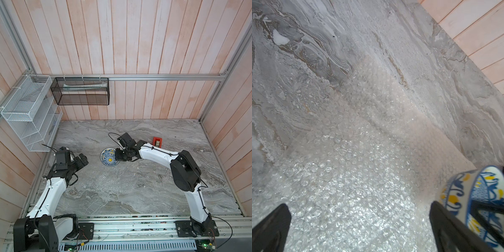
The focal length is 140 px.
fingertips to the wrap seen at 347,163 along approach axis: 9.8 centimetres
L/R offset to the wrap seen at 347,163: Left 1.8 centimetres
